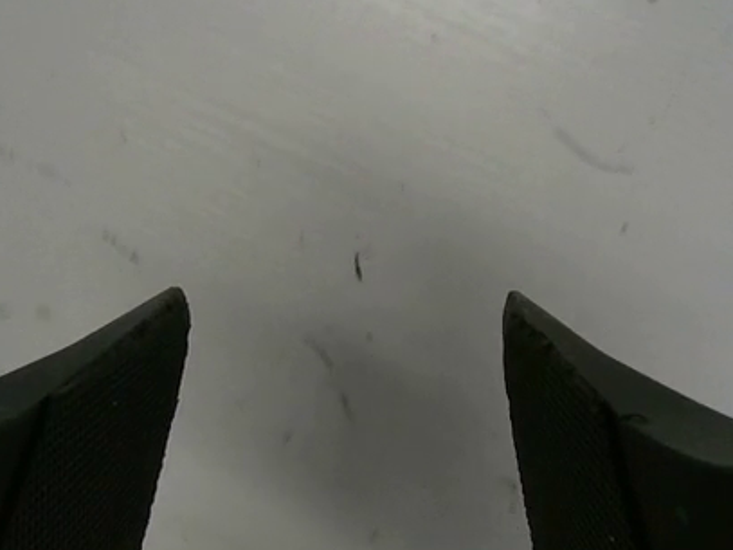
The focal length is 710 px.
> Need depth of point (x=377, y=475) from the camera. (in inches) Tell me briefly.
Along the camera's viewing axis, point (x=377, y=475) is 10.5 in out.
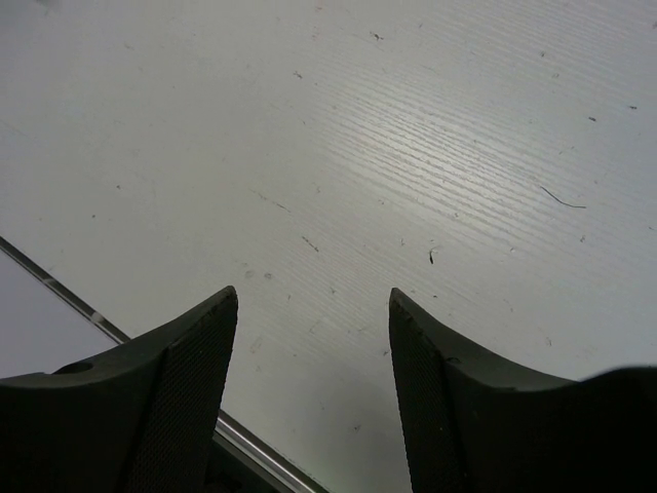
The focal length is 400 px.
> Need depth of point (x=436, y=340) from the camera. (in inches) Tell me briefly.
Along the camera's viewing axis, point (x=436, y=340) is 3.8 in out.
